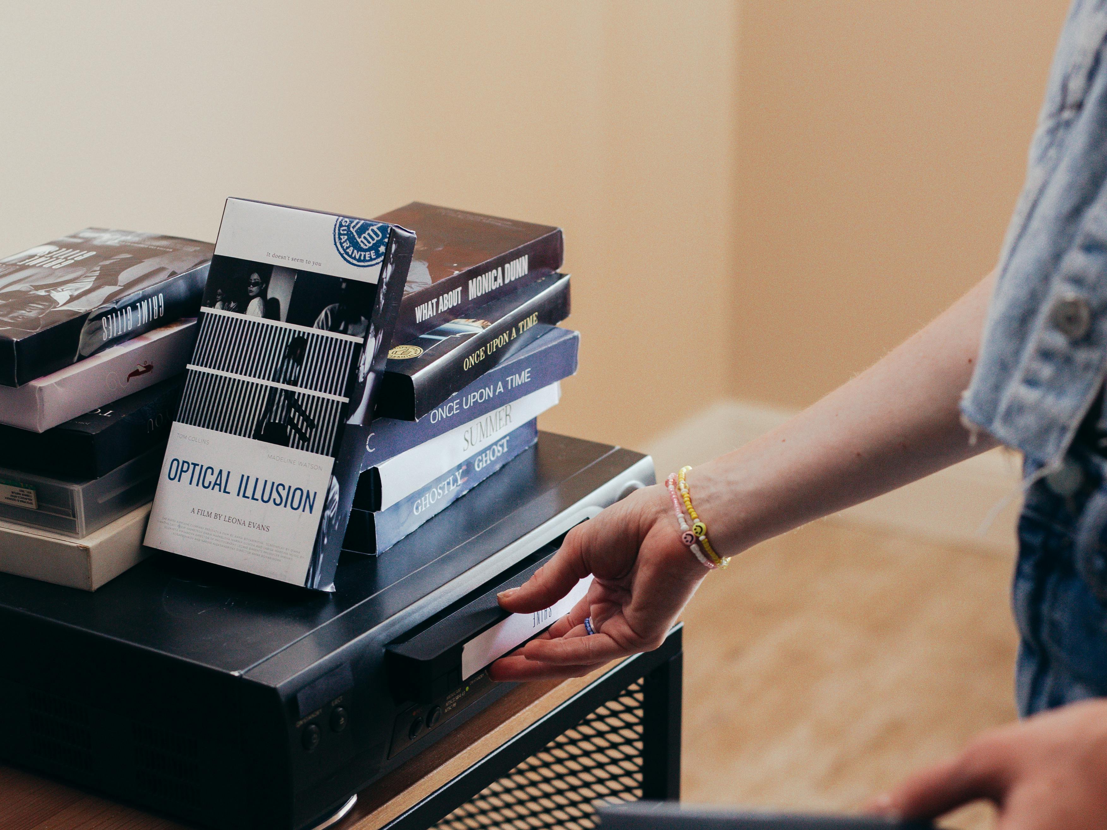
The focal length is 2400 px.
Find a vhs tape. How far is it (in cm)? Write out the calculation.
Position in the image: (279, 390)
Edge pixels: (234, 566), (324, 213)
Size in the image = √((324 − 234)² + (566 − 213)²) = 364 px
Actual size ≈ 18.3 cm
Depth = focal length × actual size / size in the image = 2400 × 18.3 / 364 = 120.7 cm
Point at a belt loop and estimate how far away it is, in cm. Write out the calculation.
Position in the image: (1094, 533)
Edge pixels: (1091, 590), (1103, 472)
Size in the image = √((1103 − 1091)² + (590 − 472)²) = 119 px
Actual size ≈ 4.9 cm
Depth = focal length × actual size / size in the image = 2400 × 4.9 / 119 = 98.8 cm
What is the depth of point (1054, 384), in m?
0.990
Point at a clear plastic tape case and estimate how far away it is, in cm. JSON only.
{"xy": [38, 492], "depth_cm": 120.4}
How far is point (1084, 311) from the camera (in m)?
0.975
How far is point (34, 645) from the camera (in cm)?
117.7
